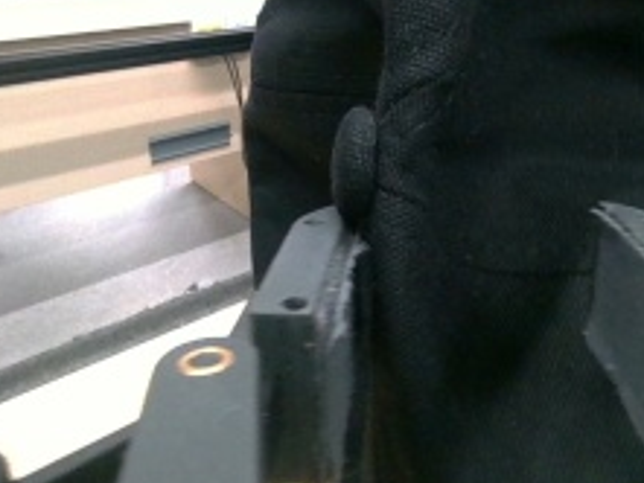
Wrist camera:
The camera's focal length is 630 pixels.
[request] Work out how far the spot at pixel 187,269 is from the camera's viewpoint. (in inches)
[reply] 68.5in
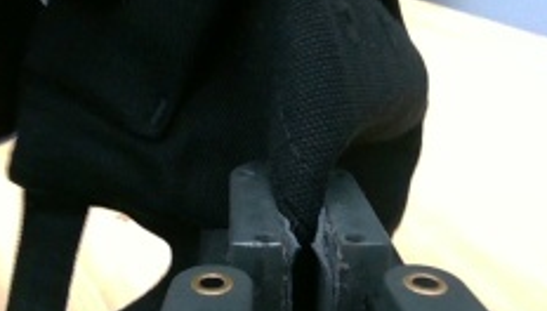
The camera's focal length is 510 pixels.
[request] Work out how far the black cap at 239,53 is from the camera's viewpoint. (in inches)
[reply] 3.8in
